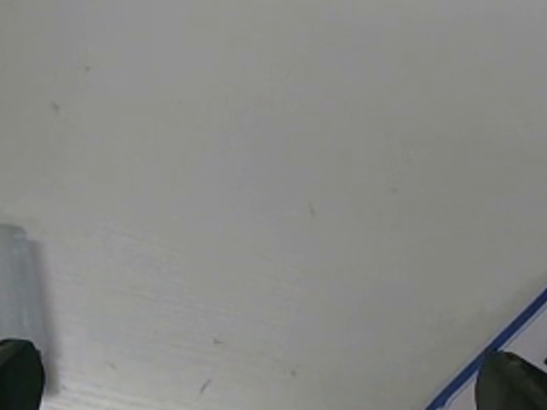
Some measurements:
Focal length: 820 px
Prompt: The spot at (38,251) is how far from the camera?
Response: 47.1 centimeters

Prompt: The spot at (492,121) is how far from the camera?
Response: 51.0 centimeters

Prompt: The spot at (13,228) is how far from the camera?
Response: 45.1 centimeters

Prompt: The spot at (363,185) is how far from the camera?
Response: 49.2 centimeters

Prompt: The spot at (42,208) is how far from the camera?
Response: 48.1 centimeters

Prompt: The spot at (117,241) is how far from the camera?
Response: 47.5 centimeters

